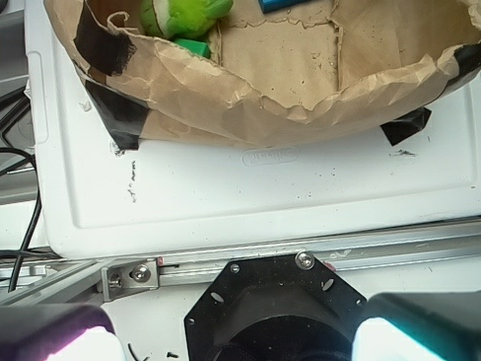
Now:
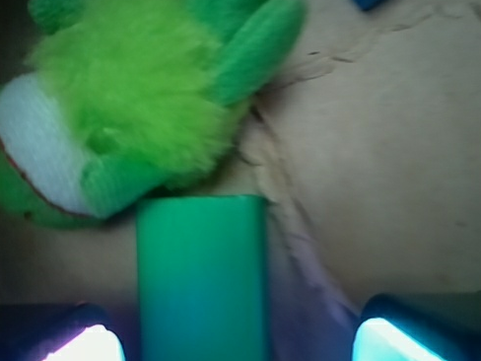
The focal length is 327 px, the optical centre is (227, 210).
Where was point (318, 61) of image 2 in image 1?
[242, 23]
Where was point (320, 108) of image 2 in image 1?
[238, 38]
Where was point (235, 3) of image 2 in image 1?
out of view
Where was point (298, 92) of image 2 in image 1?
[233, 31]
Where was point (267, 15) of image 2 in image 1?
out of view
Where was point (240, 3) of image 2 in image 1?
out of view
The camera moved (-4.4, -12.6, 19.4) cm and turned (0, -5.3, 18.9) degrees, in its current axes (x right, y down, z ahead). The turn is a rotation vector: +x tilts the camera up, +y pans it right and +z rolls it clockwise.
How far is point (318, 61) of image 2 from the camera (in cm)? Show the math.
Match in image 1: (242, 23)
Lens distortion: small
With the camera's turn undone = (242, 23) rotated by (0, 5.3, -18.9) degrees = (210, 23)
Shift in x = 210 - 318 = -108 px
Pixels from centre = 210 - 227 = -17 px
Depth = (focal length * move right - pixels from centre * move ahead) / shift = (327 * (-4.4) - (-17) * 19.4) / (-108) = (-1438.8 - (-329.8)) / (-108) = -1109 / (-108) = 10.3 cm
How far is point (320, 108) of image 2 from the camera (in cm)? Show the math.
Match in image 1: (238, 38)
Lens distortion: small
With the camera's turn undone = (238, 38) rotated by (0, 5.3, -18.9) degrees = (211, 39)
Shift in x = 211 - 320 = -109 px
Pixels from centre = 211 - 227 = -16 px
Depth = (focal length * move right - pixels from centre * move ahead) / shift = (327 * (-4.4) - (-16) * 19.4) / (-109) = (-1438.8 - (-310.4)) / (-109) = -1128.4 / (-109) = 10.4 cm
